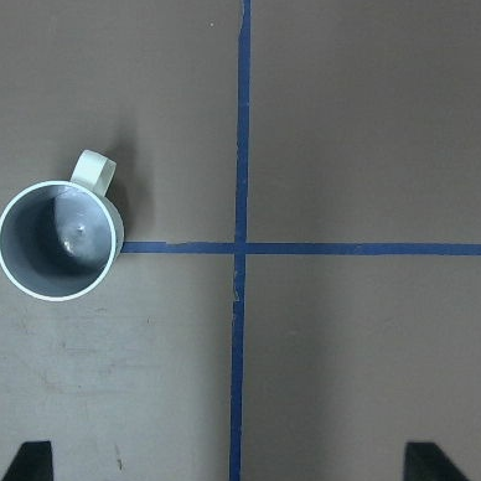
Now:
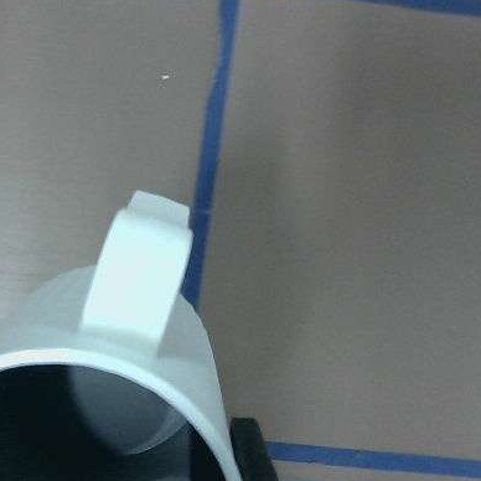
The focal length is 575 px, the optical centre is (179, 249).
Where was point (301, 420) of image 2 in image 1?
[320, 228]
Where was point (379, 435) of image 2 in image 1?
[369, 232]
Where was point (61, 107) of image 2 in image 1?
[151, 52]
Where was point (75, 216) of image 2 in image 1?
[167, 117]
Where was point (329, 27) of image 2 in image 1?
out of view
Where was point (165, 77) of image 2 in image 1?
[211, 24]
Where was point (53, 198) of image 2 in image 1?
[153, 108]
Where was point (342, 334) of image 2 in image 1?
[338, 170]
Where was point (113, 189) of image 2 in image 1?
[188, 98]
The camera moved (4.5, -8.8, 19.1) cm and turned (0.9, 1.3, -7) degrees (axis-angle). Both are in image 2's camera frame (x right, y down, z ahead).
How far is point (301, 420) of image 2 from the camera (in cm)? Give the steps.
Match in image 1: (320, 228)
Lens distortion: small
Corrected for the turn = (320, 228) rotated by (-0.9, -1.3, 7) degrees = (307, 254)
Disparity in y = 254 - 420 = -166 px
Pixels from centre = 254 - 249 = 5 px
Depth = (focal length * move down - pixels from centre * move ahead) / disparity = (575 * (-8.8) - 5 * 19.1) / (-166) = (-5060 - 95.5) / (-166) = -5155.5 / (-166) = 31.1 cm
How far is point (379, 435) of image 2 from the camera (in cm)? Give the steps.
Match in image 1: (369, 232)
Lens distortion: small
Corrected for the turn = (369, 232) rotated by (-0.9, -1.3, 7) degrees = (355, 263)
Disparity in y = 263 - 435 = -172 px
Pixels from centre = 263 - 249 = 14 px
Depth = (focal length * move down - pixels from centre * move ahead) / disparity = (575 * (-8.8) - 14 * 19.1) / (-172) = (-5060 - 267.4) / (-172) = -5327.4 / (-172) = 31.0 cm
